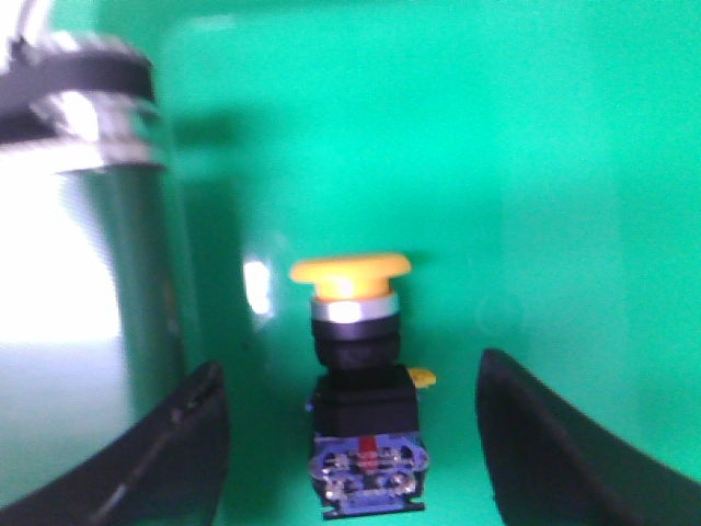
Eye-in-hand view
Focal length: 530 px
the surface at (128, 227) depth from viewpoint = 0.12 m.
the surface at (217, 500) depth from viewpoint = 0.11 m.
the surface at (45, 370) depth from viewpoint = 0.12 m.
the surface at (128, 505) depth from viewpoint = 0.07 m.
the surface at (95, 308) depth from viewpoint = 0.12 m.
